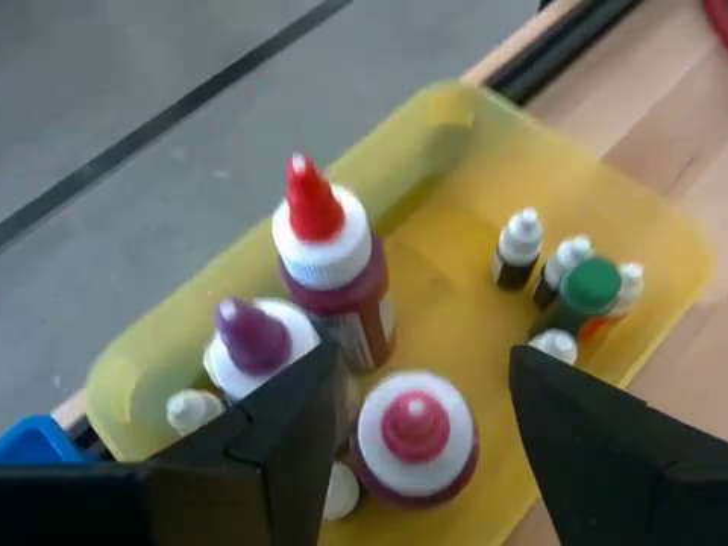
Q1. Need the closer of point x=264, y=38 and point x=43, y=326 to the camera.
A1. point x=43, y=326

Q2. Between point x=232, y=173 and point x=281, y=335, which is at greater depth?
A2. point x=232, y=173

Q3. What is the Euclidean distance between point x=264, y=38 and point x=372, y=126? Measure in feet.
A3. 1.8

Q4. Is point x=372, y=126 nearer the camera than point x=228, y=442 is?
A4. no

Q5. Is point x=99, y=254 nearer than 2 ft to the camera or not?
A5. no

